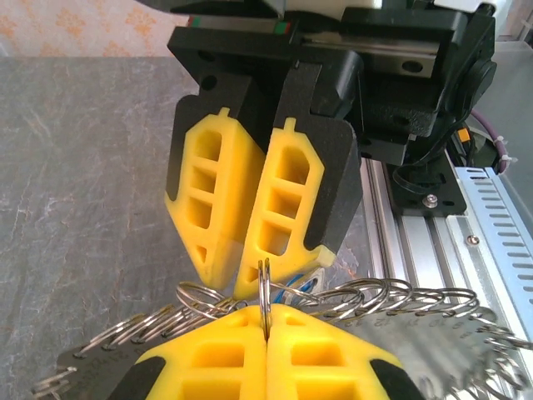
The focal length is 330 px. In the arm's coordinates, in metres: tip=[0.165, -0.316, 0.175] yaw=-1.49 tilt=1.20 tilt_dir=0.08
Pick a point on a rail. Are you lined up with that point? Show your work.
Rail: pixel (500, 217)
Going straight down, the gripper lands: below the image
Error right in the image ≈ 0.224 m
Error up in the image ≈ 0.164 m
Image right, in the arm's axes = (cos(yaw), sin(yaw)) = (cos(-1.49), sin(-1.49)) = (0.081, -0.997)
Image up, in the arm's axes = (-sin(yaw), cos(yaw)) = (0.997, 0.081)
Move = error right × image right + error up × image up = 0.224 × (0.081, -0.997) + 0.164 × (0.997, 0.081) = (0.182, -0.210) m
Target = tip + move = (0.165, -0.316) + (0.182, -0.210) = (0.347, -0.526) m
Length of the move = √(0.182² + (-0.210)²) = 0.278 m
Lined up (within 0.02 m)? 0.278 ≥ 0.02, so no
